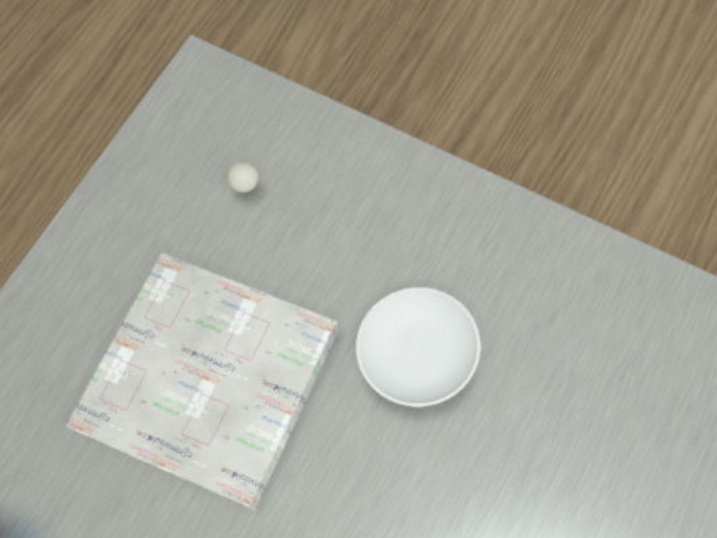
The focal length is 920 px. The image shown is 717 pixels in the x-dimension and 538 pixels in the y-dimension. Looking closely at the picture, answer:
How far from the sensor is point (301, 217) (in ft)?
3.524

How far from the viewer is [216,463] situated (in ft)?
3.098

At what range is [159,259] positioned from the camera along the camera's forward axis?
103.7 cm

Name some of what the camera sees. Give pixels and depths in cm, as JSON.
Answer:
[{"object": "ball", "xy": [243, 177], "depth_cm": 106.4}, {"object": "box", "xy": [205, 379], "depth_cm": 97.9}, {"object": "bowl", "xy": [418, 347], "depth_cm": 99.7}]

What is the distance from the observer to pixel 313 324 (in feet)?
3.254

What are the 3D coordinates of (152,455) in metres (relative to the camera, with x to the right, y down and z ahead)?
(-0.211, 0.191, 0.954)

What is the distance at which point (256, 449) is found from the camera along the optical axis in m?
0.946

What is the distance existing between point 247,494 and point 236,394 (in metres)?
0.105

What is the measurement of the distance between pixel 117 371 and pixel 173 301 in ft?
0.310

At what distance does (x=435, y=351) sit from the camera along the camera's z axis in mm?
994

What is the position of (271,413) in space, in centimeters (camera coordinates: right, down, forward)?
(-9.0, 15.0, 95.9)

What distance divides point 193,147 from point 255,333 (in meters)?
0.266

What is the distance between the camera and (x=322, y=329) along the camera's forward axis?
0.989 meters

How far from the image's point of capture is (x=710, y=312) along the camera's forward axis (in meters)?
0.986
